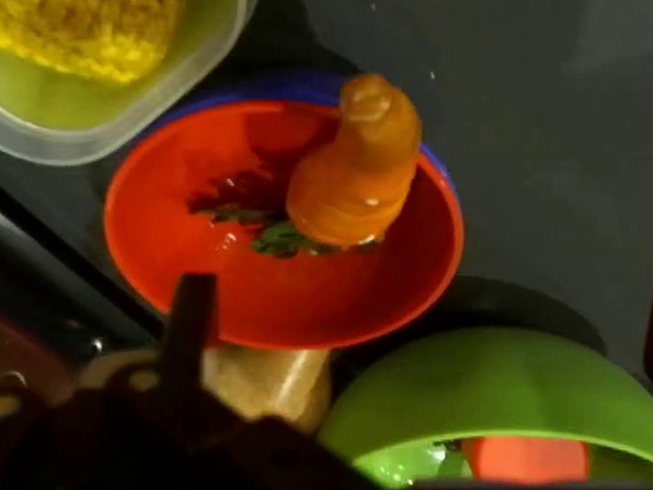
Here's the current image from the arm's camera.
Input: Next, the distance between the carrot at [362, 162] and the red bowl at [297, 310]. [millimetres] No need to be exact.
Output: About 169 millimeters.
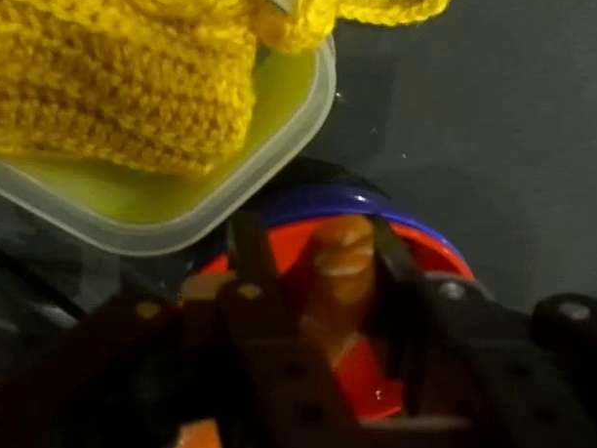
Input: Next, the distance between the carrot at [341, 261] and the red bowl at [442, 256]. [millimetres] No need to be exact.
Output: About 169 millimeters.
